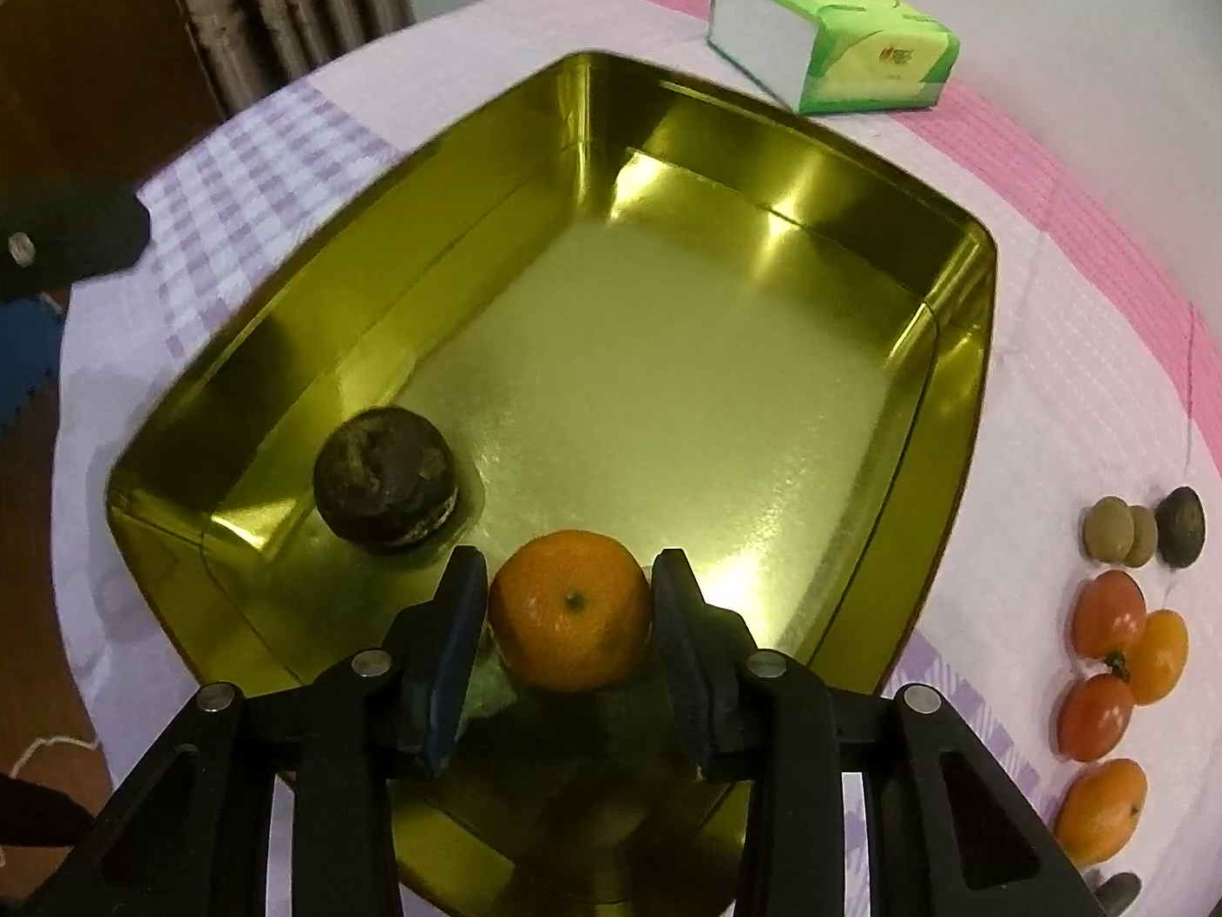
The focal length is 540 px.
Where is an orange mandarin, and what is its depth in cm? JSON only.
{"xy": [570, 612], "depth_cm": 10.8}
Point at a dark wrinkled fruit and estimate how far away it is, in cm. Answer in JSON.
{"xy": [384, 483], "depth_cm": 12.7}
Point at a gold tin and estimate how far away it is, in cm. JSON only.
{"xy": [650, 355], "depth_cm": 16.7}
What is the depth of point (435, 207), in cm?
16.8
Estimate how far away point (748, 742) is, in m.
0.065
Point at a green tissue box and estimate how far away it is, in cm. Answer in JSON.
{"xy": [833, 38], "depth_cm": 18.6}
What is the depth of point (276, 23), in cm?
64.2
